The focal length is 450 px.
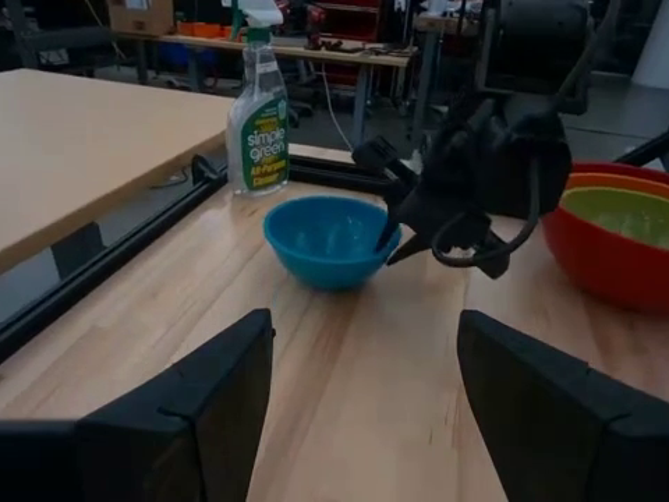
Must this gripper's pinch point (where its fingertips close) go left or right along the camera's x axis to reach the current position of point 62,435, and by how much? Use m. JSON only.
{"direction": "left", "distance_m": 0.031}

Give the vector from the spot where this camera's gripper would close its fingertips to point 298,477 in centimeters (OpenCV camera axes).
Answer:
(-3.6, 14.2, 21.0)

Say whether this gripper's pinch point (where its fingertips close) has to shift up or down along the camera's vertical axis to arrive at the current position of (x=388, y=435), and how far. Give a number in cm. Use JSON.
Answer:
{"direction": "down", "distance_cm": 12.5}

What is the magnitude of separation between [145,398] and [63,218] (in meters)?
0.571

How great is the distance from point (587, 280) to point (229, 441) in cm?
51.9

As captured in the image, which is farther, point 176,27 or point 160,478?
point 176,27

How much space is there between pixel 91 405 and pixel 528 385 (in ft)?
1.244

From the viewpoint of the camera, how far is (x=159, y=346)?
1.384 feet

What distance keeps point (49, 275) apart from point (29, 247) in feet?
0.121

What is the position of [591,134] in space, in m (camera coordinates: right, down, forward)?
(1.976, -0.893, 3.447)

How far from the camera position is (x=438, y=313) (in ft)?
1.607

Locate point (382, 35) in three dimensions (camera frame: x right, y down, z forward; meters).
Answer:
(0.317, -1.414, 2.965)

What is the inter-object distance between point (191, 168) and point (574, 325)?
2.011 ft

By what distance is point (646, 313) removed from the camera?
0.510m

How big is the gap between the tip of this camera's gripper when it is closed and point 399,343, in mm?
347

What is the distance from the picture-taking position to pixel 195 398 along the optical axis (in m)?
0.063

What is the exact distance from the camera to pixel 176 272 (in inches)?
20.72

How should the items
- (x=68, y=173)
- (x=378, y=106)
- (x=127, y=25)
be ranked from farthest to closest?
(x=378, y=106)
(x=127, y=25)
(x=68, y=173)

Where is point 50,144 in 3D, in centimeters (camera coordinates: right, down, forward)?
(-47.3, -17.8, 74.8)

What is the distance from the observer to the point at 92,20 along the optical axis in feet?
11.262

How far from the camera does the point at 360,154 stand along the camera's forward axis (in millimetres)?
430

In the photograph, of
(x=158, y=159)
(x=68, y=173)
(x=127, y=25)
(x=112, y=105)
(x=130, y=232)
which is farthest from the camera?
(x=127, y=25)

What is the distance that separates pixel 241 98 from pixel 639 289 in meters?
0.552

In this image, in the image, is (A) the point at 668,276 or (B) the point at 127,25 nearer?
(A) the point at 668,276

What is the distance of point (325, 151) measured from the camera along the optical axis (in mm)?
895

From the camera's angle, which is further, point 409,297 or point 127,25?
point 127,25

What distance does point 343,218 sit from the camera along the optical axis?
1.860 ft
